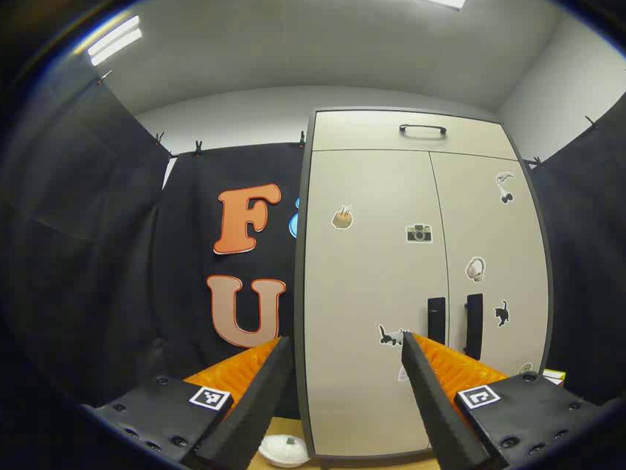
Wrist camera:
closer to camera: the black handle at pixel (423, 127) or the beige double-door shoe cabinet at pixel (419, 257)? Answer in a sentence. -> The nearer to the camera, of the black handle at pixel (423, 127) and the beige double-door shoe cabinet at pixel (419, 257), is the beige double-door shoe cabinet.
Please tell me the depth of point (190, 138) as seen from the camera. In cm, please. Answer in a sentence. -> Point (190, 138) lies at roughly 228.1 cm from the camera.
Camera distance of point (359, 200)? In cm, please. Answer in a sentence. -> The depth of point (359, 200) is 45.1 cm.
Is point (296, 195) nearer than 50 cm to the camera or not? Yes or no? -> no
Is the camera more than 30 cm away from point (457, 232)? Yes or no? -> yes
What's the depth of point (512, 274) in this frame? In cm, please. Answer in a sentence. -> The camera is separated from point (512, 274) by 33.5 cm.
